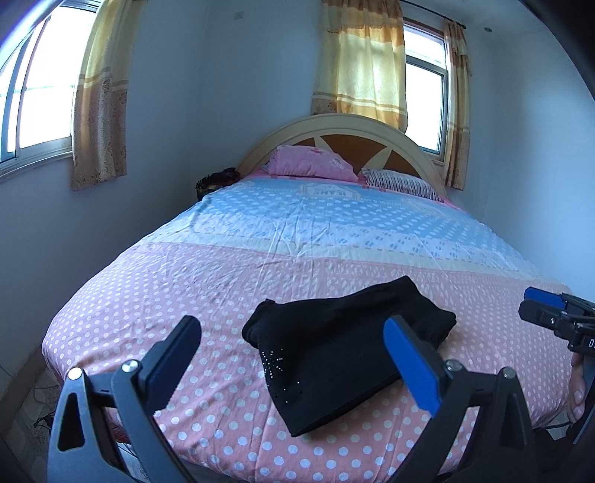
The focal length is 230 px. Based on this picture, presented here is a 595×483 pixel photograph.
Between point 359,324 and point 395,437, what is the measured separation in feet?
0.494

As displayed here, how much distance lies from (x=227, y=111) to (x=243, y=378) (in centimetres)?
211.1

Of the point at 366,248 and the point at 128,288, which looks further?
the point at 366,248

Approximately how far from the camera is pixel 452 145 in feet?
4.965

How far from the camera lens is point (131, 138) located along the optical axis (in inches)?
40.78

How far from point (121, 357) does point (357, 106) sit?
211.2 cm

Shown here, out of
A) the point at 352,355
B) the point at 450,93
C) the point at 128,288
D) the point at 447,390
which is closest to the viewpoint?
the point at 447,390

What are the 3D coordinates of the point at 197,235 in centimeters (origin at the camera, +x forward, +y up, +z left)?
(53.0, 4.9, 23.1)

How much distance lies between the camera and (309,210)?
30.77 inches

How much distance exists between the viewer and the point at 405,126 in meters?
1.614

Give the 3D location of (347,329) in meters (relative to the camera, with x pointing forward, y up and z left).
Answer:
(0.262, -0.091, -0.069)

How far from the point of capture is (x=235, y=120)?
67.87 inches

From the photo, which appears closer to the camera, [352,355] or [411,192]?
[352,355]

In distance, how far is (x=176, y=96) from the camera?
4.421 ft

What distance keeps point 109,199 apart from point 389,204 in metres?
1.532

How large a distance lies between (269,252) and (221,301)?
0.605 ft

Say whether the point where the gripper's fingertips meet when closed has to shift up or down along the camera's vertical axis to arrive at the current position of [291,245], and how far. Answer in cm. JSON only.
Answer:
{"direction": "up", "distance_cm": 5.7}

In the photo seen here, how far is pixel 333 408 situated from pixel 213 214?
638mm

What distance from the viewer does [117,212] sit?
106.2cm

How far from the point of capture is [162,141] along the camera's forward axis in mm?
1357

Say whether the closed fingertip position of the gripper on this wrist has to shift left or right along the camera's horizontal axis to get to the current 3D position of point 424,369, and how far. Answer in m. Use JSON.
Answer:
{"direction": "right", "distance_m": 0.050}

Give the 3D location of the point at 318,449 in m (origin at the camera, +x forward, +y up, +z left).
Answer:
(0.150, -0.178, -0.025)

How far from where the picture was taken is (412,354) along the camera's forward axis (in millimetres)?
77

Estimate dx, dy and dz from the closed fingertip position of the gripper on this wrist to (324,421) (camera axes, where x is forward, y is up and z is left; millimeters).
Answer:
(31, -114, -30)

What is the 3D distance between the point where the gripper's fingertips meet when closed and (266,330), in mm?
116

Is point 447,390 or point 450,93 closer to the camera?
point 447,390

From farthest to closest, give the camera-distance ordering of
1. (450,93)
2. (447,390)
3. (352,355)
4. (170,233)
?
(450,93) > (170,233) > (352,355) > (447,390)
